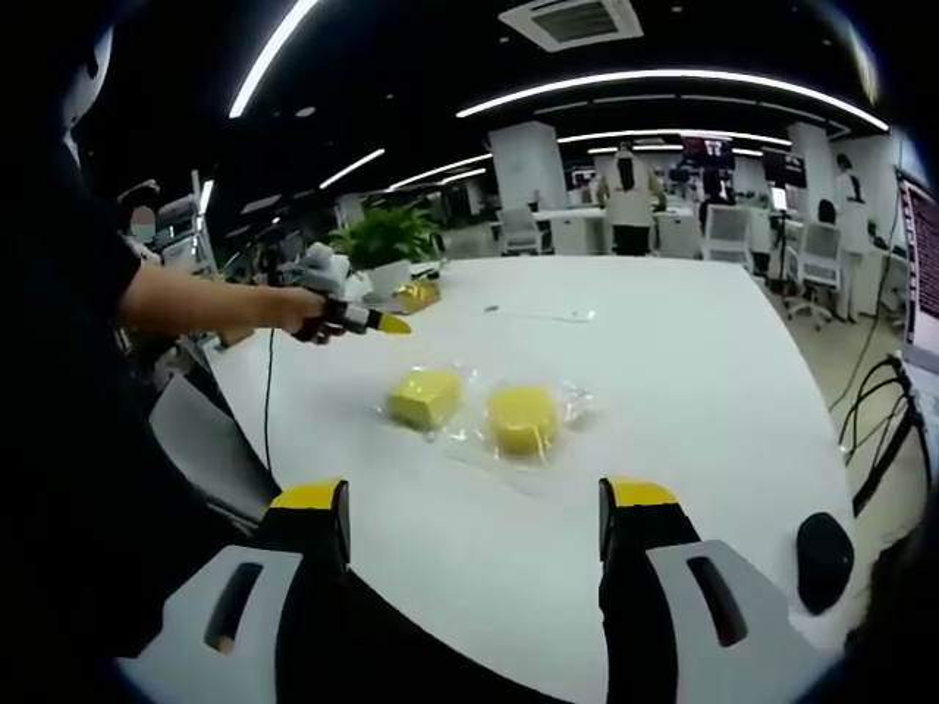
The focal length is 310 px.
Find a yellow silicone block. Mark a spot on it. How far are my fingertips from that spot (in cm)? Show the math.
Where the fingertips would meet: at (498, 474), depth ≈ 12.8 cm
Yellow silicone block: at (426, 399), depth ≈ 40.1 cm
Ahead = object depth - fingertip depth = 40.1 - 12.8 = 27.3 cm
Right of the fingertips ≈ -7.2 cm
Down from the fingertips ≈ 1.2 cm
Distance = sqrt(ahead^2 + right^2 + down^2) = sqrt(27.3^2 + (-7.2)^2 + 1.2^2) = 28.3 cm
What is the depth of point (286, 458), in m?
0.388
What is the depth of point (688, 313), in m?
0.542
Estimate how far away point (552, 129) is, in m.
4.814
